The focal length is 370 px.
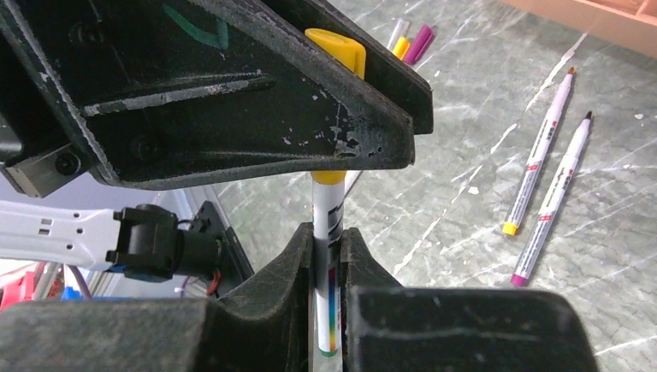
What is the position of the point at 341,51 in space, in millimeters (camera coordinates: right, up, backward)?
(3, 32, -89)

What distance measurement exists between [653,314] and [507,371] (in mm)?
259

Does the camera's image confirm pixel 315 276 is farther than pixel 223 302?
Yes

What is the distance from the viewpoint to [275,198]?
19.53 inches

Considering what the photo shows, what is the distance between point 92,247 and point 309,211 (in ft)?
0.78

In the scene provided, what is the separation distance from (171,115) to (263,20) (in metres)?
0.04

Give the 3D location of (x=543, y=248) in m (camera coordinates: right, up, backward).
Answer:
(0.155, -0.045, -0.258)

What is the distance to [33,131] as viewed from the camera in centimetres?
9.8

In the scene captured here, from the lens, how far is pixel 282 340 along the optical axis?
67 millimetres

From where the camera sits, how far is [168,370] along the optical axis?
0.111ft

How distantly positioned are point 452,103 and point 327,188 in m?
0.27

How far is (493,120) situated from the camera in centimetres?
30.9

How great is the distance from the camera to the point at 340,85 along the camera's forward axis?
8.3cm

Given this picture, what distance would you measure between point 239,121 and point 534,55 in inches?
11.52

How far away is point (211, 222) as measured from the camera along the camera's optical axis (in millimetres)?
577

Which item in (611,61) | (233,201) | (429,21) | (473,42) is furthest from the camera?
(233,201)

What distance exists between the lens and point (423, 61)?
37.8 centimetres

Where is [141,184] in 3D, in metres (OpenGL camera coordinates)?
(-0.052, 0.000, -0.106)

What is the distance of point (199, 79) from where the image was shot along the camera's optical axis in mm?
94

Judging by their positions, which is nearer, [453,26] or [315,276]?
[315,276]

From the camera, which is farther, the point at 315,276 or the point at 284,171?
the point at 315,276

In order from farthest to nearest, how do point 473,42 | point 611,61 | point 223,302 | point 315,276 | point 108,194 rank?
point 108,194 > point 473,42 > point 611,61 > point 315,276 > point 223,302

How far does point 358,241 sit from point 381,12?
39.4 centimetres
